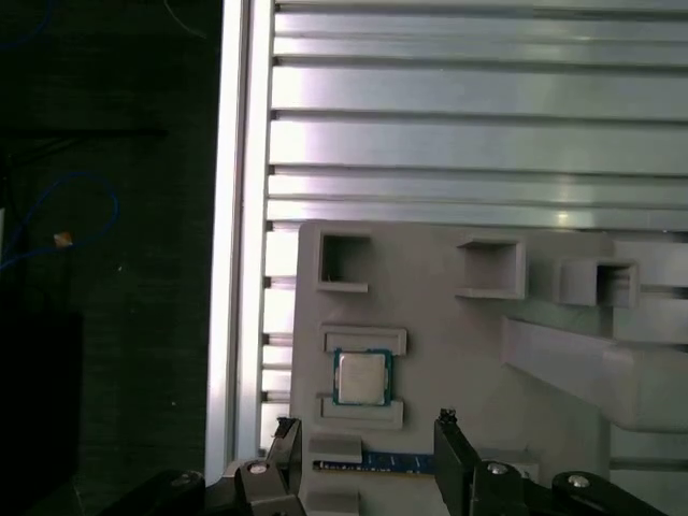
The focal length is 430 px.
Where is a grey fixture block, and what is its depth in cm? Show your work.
Position in the image: (338, 338)
Opposite edges: (320, 337), (407, 342)
Size in the image = sqrt((407 - 320)**2 + (342 - 337)**2) = 87 px
Actual size ~ 5.7 cm
Distance from the camera = focal length * actual size / size in the image = 430 * 5.7 / 87 = 28.2 cm
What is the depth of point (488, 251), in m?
0.29
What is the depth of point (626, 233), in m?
0.30
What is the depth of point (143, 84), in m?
1.18
